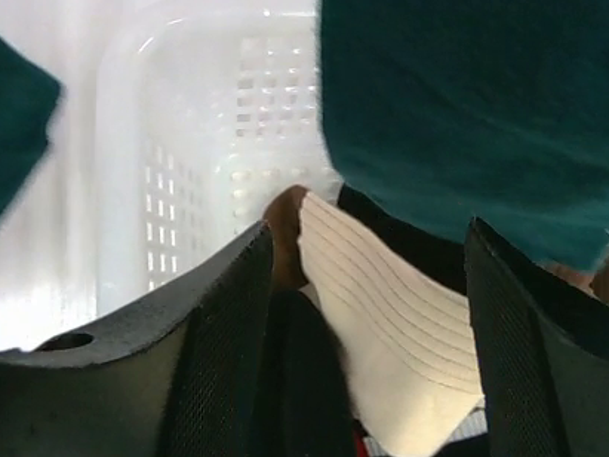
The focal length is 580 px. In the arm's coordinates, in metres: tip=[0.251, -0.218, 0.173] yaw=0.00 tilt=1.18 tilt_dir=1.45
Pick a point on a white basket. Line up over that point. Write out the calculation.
White basket: pixel (206, 98)
Spot straight below the gripper: (286, 278)
Offset right in the picture ≈ -0.043 m
Offset up in the picture ≈ 0.076 m
Picture right, in the arm's axes = (cos(yaw), sin(yaw)) = (cos(0.00), sin(0.00)) = (1.000, 0.000)
Picture up, in the arm's axes = (-sin(yaw), cos(yaw)) = (0.000, 1.000)
Move = offset right × picture right + offset up × picture up = -0.043 × (1.000, 0.000) + 0.076 × (0.000, 1.000) = (-0.043, 0.076) m
Goal = tip + move = (0.251, -0.218) + (-0.043, 0.076) = (0.208, -0.142) m
Length of the move = √((-0.043)² + 0.076²) = 0.087 m
Lined up before moving (within 0.02 m)? 0.087 ≥ 0.02, so no
